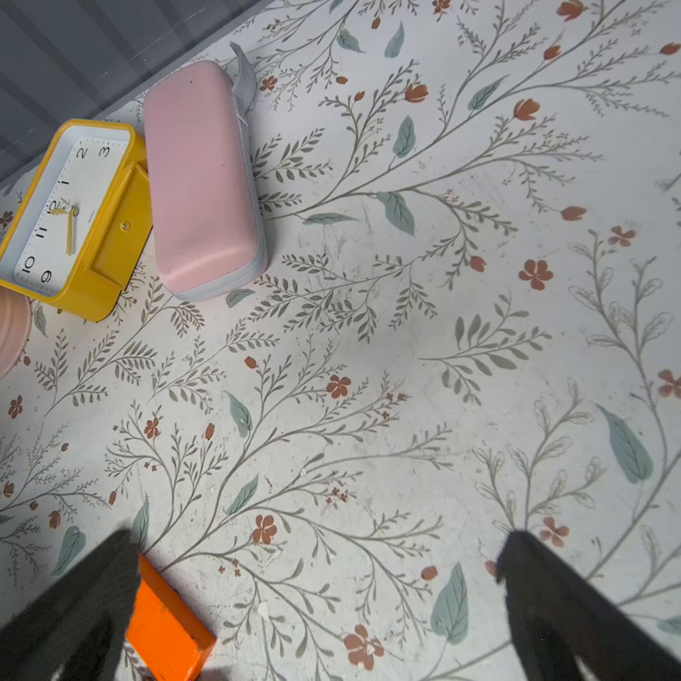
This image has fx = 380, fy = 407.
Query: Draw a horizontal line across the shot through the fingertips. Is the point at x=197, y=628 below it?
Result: yes
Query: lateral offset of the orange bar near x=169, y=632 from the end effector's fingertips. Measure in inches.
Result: left: 3.5 inches
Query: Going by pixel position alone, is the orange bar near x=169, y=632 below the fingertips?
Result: yes
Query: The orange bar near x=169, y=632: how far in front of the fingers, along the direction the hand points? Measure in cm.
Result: 5.9 centimetres
